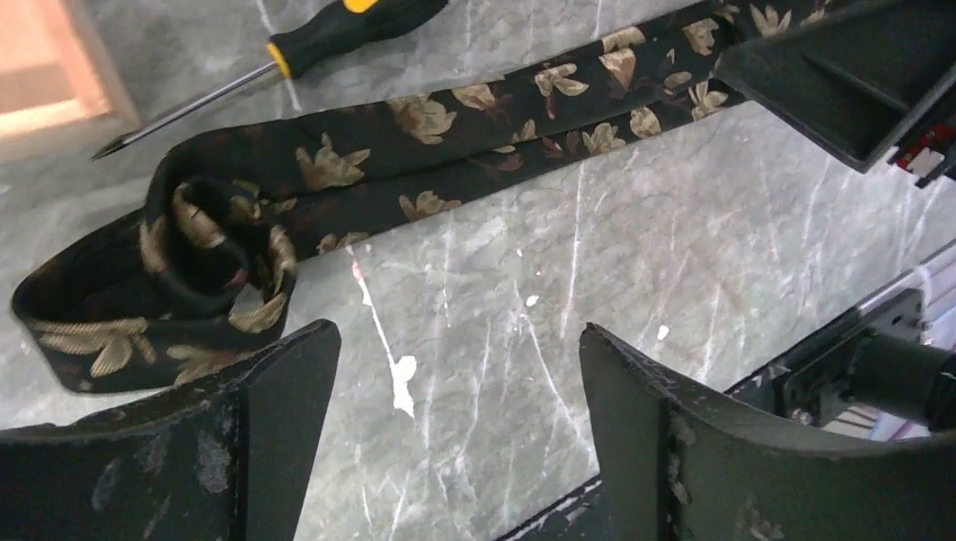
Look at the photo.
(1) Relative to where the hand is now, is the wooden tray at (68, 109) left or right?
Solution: left
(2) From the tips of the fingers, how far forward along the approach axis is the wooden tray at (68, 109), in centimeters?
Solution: 4.0
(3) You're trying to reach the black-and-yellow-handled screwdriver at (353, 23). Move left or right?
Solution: left
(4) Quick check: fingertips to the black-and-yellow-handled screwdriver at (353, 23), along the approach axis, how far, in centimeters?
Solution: 11.5
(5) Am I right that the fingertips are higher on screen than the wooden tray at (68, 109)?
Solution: no
